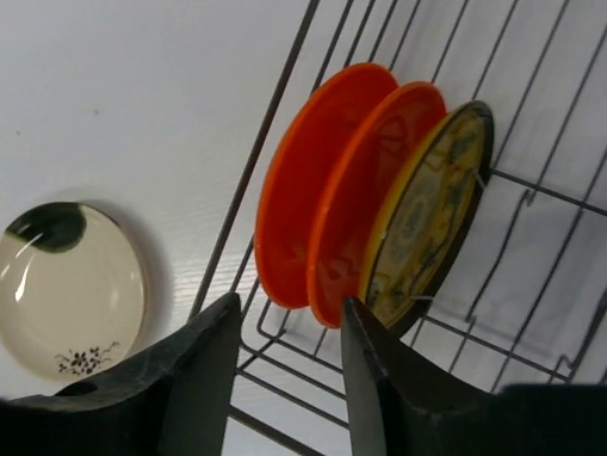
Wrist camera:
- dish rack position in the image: (286, 82)
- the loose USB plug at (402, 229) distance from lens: loose USB plug not visible
